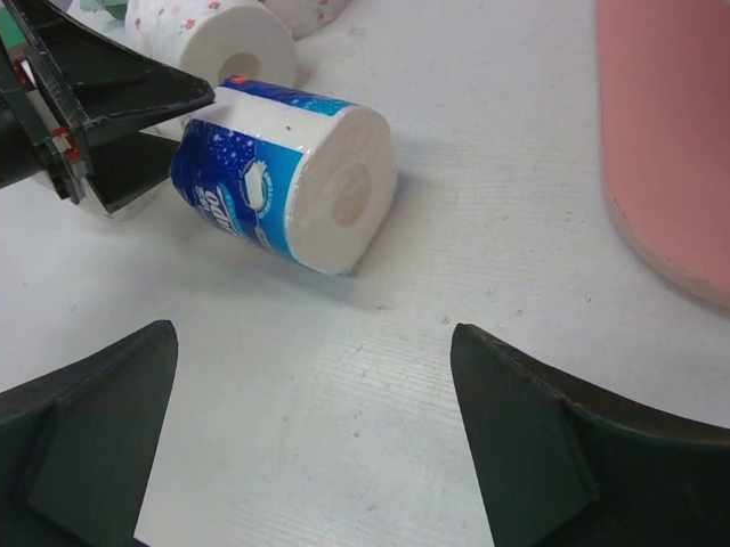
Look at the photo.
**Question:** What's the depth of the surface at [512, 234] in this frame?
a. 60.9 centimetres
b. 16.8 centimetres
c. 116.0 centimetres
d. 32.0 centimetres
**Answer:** d

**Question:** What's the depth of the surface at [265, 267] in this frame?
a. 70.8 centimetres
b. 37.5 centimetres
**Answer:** b

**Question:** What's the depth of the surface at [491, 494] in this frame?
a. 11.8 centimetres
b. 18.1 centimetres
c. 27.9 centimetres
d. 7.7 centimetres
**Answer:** a

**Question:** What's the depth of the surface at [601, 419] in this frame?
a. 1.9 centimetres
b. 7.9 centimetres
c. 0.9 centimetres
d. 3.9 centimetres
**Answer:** b

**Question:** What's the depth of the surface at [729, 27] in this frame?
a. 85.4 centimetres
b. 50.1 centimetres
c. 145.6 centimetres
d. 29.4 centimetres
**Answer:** d

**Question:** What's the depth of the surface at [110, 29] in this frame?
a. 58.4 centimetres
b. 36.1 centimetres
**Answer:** a

